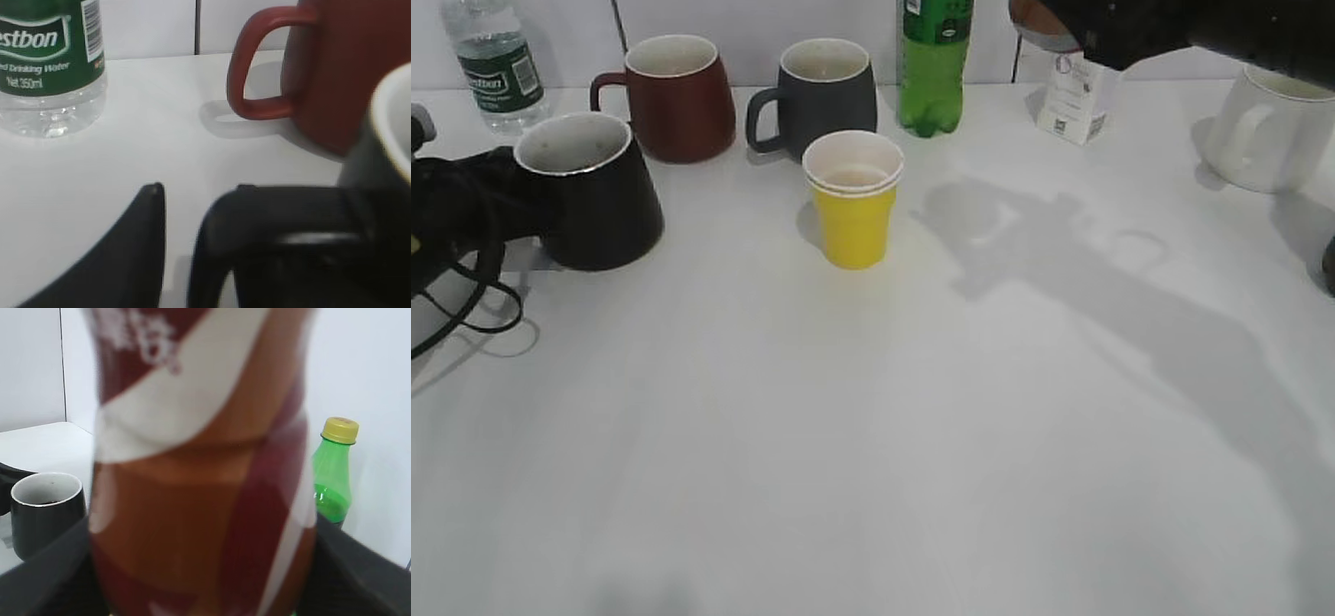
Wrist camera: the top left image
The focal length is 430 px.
So is the handle at (260, 243) left of the fingers, or right of them? -> right
